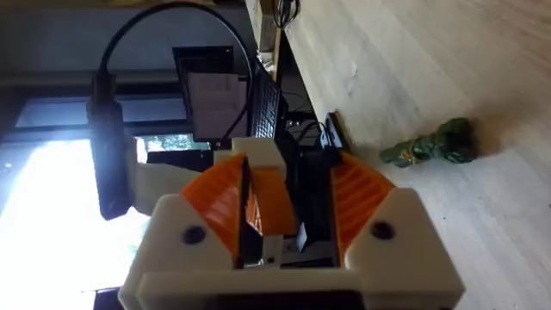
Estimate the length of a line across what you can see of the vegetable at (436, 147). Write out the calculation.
Actual size ≈ 8.2 cm
Endpoints: (391, 163), (475, 135)
Size in the image = √((475 - 391)² + (163 - 135)²) = 89 px
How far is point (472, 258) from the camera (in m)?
0.25
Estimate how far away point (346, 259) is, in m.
0.11
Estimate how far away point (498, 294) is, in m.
0.23
